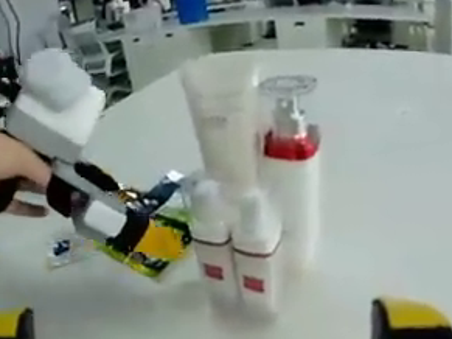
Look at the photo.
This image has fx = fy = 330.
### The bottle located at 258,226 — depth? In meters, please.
0.188

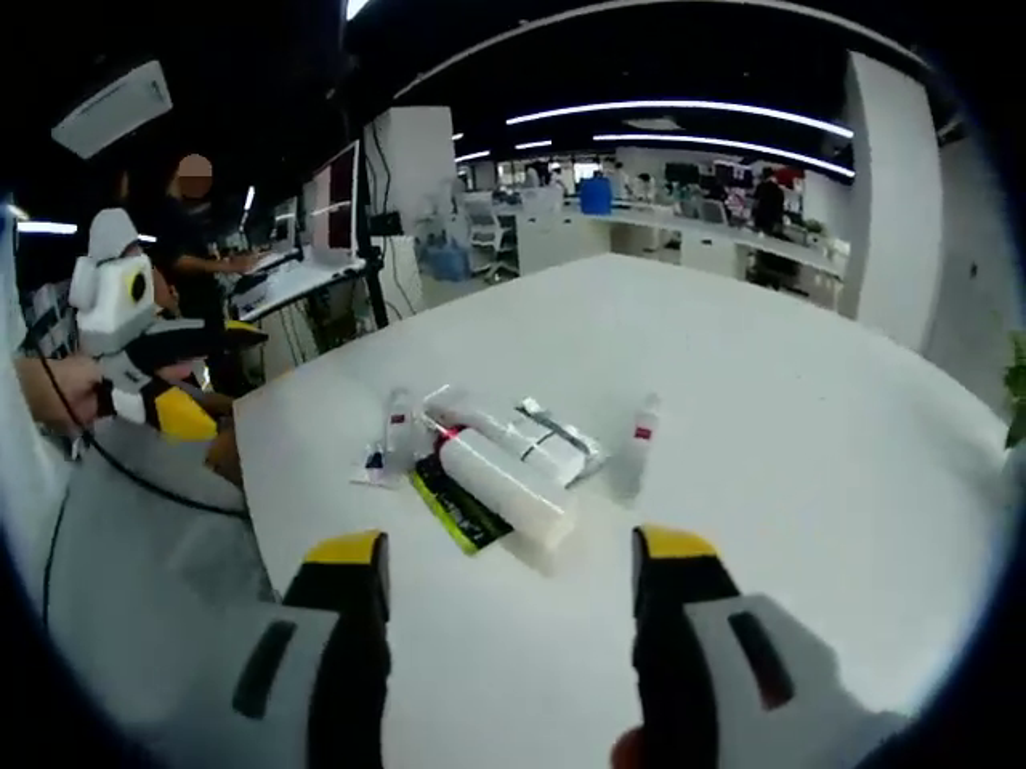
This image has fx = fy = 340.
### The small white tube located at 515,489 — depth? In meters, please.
0.234

